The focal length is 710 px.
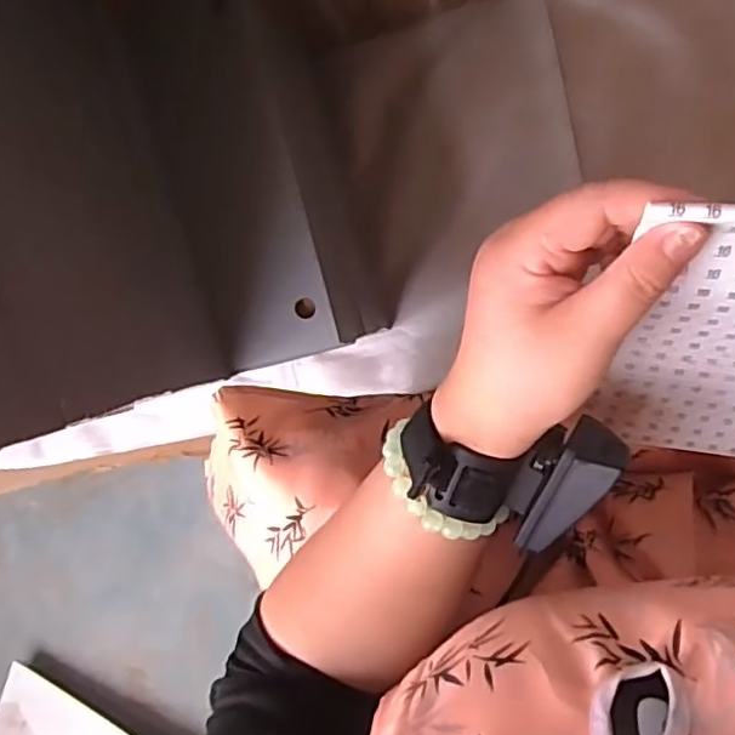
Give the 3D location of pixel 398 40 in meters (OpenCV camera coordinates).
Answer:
(0.032, -0.308, 0.665)

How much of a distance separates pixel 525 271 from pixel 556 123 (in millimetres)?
455

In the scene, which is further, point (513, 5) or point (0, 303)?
point (513, 5)

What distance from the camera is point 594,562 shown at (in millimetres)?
421

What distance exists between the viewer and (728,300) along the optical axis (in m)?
0.27

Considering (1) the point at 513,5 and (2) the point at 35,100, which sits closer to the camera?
(2) the point at 35,100

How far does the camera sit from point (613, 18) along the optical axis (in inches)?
24.71

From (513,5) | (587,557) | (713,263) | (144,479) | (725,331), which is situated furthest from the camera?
(144,479)

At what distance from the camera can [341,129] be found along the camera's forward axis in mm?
656

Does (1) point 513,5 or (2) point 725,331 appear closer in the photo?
(2) point 725,331

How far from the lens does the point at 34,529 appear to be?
950mm

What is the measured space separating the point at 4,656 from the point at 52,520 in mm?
199

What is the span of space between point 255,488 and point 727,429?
27.5cm

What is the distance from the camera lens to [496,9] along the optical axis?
648 millimetres

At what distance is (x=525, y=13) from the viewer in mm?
643

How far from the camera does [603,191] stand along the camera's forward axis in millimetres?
242

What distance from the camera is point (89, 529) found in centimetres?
95.3

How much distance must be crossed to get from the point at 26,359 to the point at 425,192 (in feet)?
1.46

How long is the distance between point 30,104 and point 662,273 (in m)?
0.31

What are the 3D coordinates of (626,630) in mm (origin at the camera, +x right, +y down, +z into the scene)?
(104, 105, 276)

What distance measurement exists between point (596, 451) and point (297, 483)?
187 millimetres

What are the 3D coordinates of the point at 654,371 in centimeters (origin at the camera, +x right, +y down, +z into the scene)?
(14.1, 0.2, 33.5)

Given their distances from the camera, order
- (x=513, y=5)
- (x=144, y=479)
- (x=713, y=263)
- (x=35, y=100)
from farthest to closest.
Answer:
(x=144, y=479)
(x=513, y=5)
(x=35, y=100)
(x=713, y=263)
